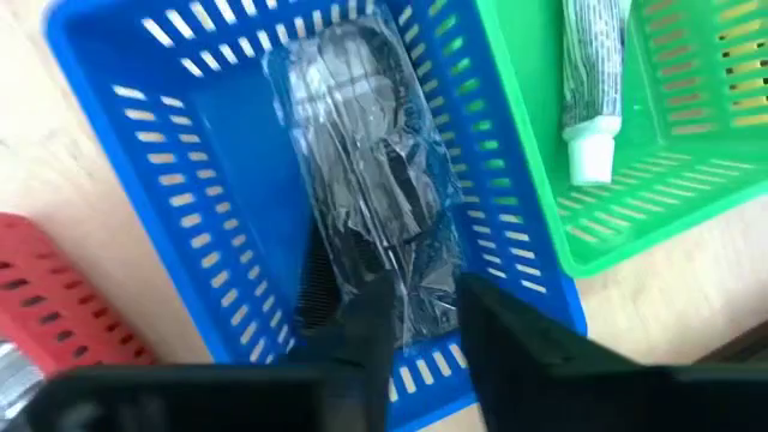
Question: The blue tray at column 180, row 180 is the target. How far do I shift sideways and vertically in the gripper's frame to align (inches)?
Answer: Move the gripper 3.0 inches to the left and 0.9 inches up.

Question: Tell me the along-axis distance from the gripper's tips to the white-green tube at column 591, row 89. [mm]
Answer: Around 75 millimetres forward.

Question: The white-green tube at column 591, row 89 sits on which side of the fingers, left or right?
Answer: Looks like right.

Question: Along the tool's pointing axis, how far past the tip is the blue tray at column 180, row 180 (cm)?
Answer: About 2.6 centimetres, forward only.

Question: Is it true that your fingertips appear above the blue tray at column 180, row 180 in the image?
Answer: No.

